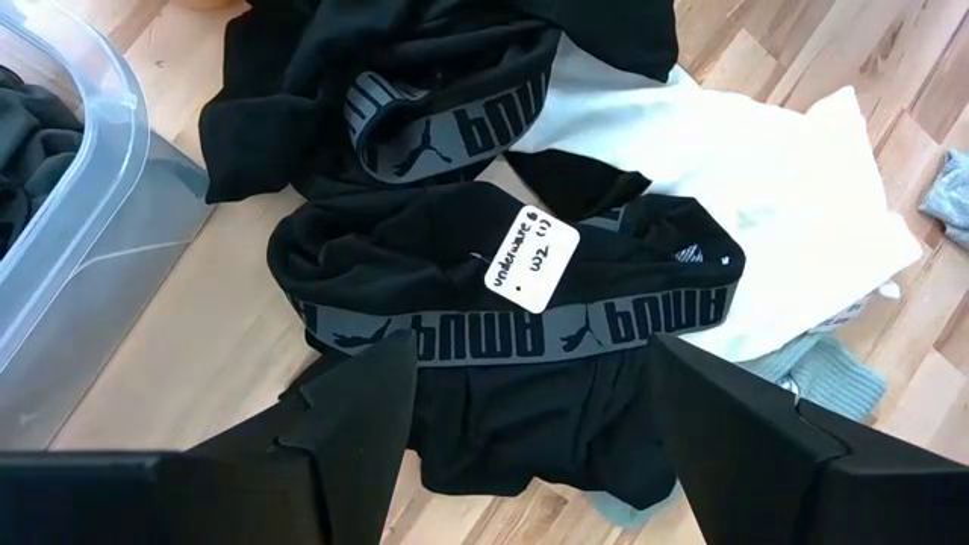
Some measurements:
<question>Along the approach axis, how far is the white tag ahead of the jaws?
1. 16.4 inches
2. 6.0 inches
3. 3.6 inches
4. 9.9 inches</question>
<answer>2. 6.0 inches</answer>
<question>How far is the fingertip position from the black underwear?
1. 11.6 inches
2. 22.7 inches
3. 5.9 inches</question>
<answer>3. 5.9 inches</answer>
